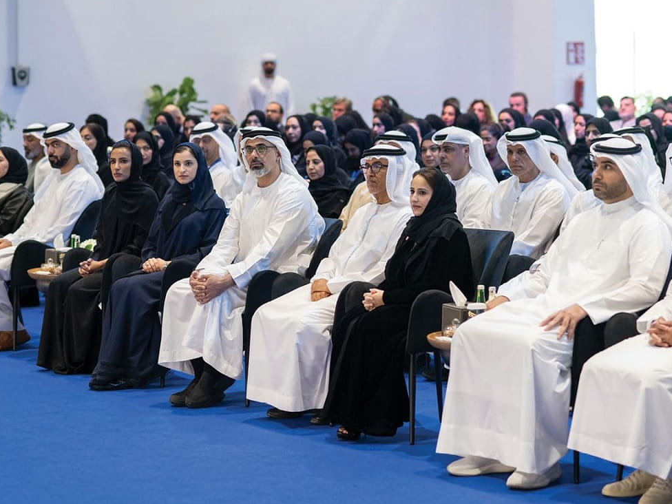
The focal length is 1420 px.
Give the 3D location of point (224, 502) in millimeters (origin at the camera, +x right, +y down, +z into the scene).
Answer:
(-421, 945, 5353)

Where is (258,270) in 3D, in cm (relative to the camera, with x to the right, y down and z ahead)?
(-41, 10, 754)

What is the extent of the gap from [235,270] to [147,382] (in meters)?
0.92

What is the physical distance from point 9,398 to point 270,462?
2.13 m

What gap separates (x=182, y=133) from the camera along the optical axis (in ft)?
51.9

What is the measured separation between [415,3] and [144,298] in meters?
13.2

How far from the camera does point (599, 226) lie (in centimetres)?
604

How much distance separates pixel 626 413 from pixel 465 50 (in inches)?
630

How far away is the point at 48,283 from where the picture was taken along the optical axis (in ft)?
27.9

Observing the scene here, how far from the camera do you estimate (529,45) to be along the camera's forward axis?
20638 millimetres

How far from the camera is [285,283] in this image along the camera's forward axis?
23.9ft

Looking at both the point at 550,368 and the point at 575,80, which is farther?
the point at 575,80

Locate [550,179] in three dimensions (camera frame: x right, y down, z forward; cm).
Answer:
(128, -43, 847)

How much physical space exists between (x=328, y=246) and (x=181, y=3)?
11.8m

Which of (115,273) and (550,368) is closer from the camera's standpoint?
(550,368)

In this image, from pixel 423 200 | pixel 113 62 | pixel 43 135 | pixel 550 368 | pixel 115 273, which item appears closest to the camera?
pixel 550 368

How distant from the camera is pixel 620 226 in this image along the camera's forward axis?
19.5 ft

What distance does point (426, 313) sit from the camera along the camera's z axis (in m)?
6.18

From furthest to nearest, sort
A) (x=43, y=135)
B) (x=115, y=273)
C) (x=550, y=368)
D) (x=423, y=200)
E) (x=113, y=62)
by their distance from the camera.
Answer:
(x=113, y=62), (x=43, y=135), (x=115, y=273), (x=423, y=200), (x=550, y=368)

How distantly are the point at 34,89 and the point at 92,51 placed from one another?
0.95m

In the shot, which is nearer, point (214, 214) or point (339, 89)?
point (214, 214)

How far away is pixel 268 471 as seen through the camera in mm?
5830

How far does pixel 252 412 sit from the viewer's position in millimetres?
7110
